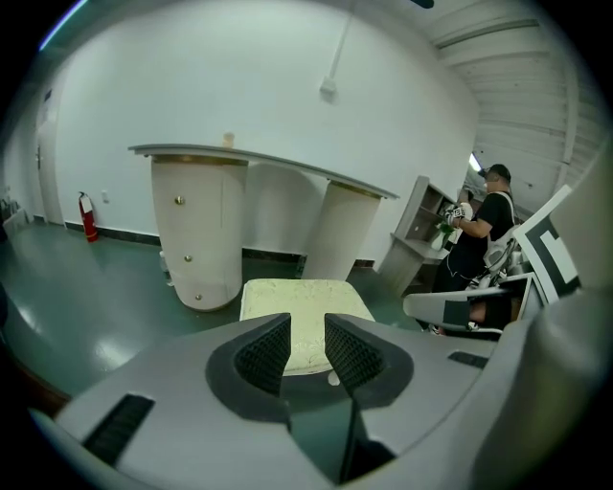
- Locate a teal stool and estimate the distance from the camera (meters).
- teal stool not found
